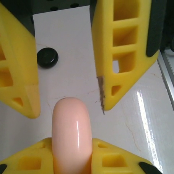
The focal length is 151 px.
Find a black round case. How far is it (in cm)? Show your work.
Position in the image: (47, 57)
Edge pixels: (47, 47), (47, 68)
Span in pixels = 68 - 47 = 21 px
Real span ~ 4.7 cm
Distance from the camera = focal length * real span / span in pixels = 151 * 4.7 / 21 = 33.8 cm
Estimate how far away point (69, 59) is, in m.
0.33
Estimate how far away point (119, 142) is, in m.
0.25
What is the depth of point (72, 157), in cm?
6.5
